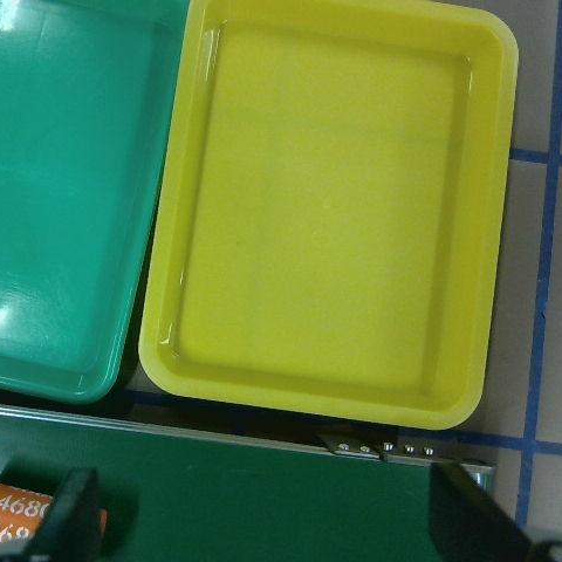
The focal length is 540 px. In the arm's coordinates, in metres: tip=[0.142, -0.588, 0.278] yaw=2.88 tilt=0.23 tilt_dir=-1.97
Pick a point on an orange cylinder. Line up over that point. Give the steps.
Orange cylinder: at (2, 514)
Where the gripper would land: (227, 398)
Gap right in the picture ≈ -0.144 m
Gap up in the picture ≈ -0.064 m
Picture right, in the arm's axes = (cos(yaw), sin(yaw)) = (cos(2.88), sin(2.88)) = (-0.966, 0.259)
Picture up, in the arm's axes = (-sin(yaw), cos(yaw)) = (-0.259, -0.966)
Move = gap right × picture right + gap up × picture up = -0.144 × (-0.966, 0.259) + (-0.064) × (-0.259, -0.966) = (0.156, 0.025) m
New position = tip + move = (0.142, -0.588) + (0.156, 0.025) = (0.298, -0.563) m
Length of the move = √(0.156² + 0.025²) = 0.158 m
Lined up to begin with (within 0.02 m)? 0.158 ≥ 0.02, so no
